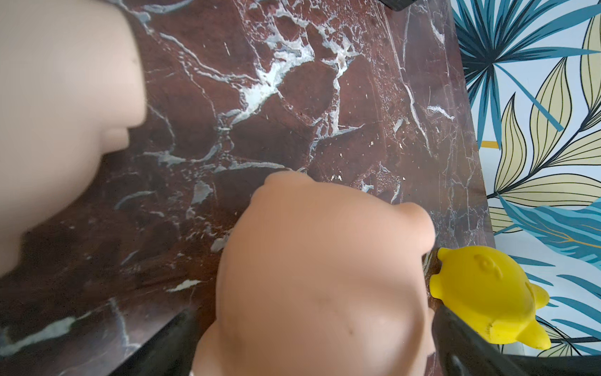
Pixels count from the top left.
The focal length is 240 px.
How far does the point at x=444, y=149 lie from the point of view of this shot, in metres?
Approx. 0.402 metres.
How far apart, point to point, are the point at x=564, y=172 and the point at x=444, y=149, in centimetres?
Approx. 32.9 centimetres.
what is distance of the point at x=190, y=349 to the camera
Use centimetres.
Approx. 9.4 centimetres.
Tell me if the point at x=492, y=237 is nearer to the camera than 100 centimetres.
Yes.
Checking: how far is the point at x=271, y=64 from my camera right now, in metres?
Approx. 0.188 metres.
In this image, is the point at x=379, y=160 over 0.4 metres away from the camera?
No.
